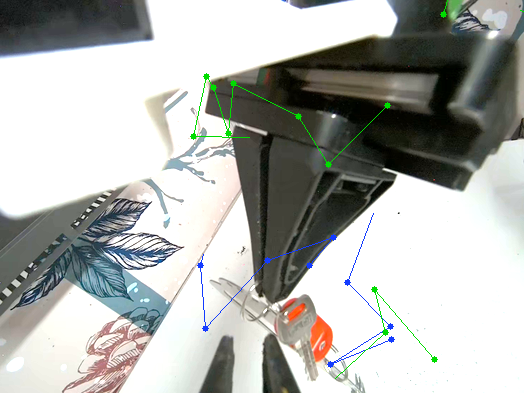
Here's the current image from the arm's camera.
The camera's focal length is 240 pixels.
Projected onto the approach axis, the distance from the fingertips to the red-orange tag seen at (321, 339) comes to 3.0 cm.
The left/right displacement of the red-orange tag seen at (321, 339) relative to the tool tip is 4.5 cm to the right.
